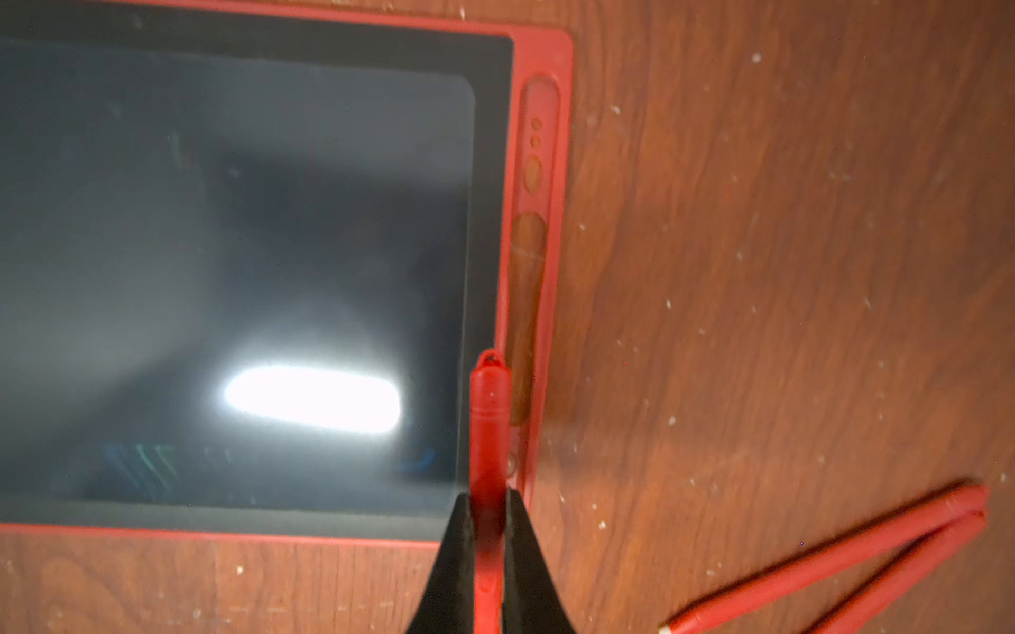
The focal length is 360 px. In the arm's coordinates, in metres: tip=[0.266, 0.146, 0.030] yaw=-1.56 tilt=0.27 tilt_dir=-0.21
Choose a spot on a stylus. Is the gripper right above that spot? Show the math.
Stylus: pixel (489, 429)
Spot straight below the gripper: (492, 470)
Gap right in the image ≈ -0.002 m
Gap up in the image ≈ 0.029 m
Image right, in the arm's axes = (cos(yaw), sin(yaw)) = (cos(-1.56), sin(-1.56)) = (0.011, -1.000)
Image up, in the arm's axes = (-sin(yaw), cos(yaw)) = (1.000, 0.011)
Move = gap right × image right + gap up × image up = -0.002 × (0.011, -1.000) + 0.029 × (1.000, 0.011) = (0.029, 0.002) m
New position = tip + move = (0.266, 0.146) + (0.029, 0.002) = (0.295, 0.148) m
Distance to move = √(0.029² + 0.002²) = 0.029 m
Lined up (within 0.02 m)? 0.029 ≥ 0.02, so no
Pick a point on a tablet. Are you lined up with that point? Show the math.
Tablet: pixel (548, 48)
Spot straight below the gripper: (492, 470)
Gap right in the image ≈ 0.013 m
Gap up in the image ≈ 0.111 m
Image right, in the arm's axes = (cos(yaw), sin(yaw)) = (cos(-1.56), sin(-1.56)) = (0.011, -1.000)
Image up, in the arm's axes = (-sin(yaw), cos(yaw)) = (1.000, 0.011)
Move = gap right × image right + gap up × image up = 0.013 × (0.011, -1.000) + 0.111 × (1.000, 0.011) = (0.111, -0.012) m
New position = tip + move = (0.266, 0.146) + (0.111, -0.012) = (0.377, 0.134) m
Distance to move = √(0.111² + (-0.012)²) = 0.112 m
Lined up (within 0.02 m)? 0.112 ≥ 0.02, so no
